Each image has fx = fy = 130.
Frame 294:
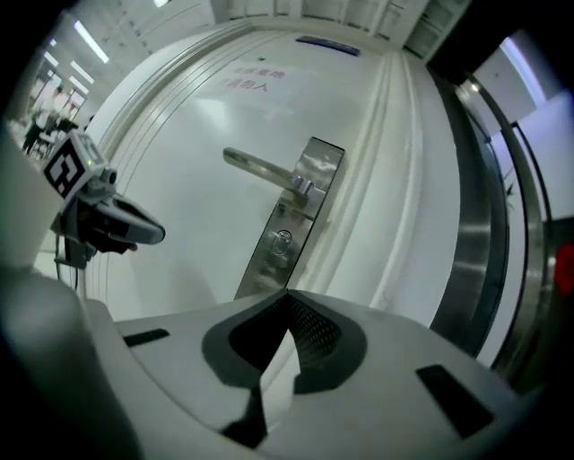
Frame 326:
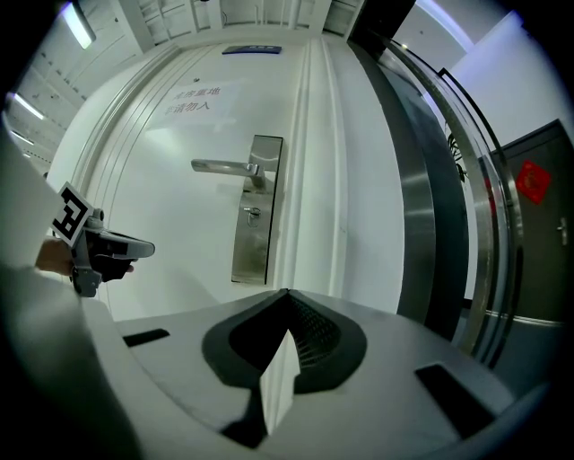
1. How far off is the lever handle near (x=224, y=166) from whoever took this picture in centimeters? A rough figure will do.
21 centimetres
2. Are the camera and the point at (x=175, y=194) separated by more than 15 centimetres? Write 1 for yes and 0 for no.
1
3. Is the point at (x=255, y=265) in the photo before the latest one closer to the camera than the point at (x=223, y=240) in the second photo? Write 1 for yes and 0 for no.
1
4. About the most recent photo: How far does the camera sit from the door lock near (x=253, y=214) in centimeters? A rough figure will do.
26 centimetres
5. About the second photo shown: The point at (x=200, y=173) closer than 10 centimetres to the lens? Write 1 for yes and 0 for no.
0
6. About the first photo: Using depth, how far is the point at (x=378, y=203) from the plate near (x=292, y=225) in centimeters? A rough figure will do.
13 centimetres
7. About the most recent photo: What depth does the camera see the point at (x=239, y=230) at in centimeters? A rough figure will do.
26 centimetres
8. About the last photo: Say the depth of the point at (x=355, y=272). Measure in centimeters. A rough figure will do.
25 centimetres
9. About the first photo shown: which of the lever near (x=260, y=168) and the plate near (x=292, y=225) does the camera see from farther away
the plate
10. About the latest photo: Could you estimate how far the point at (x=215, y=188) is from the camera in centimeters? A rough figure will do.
27 centimetres
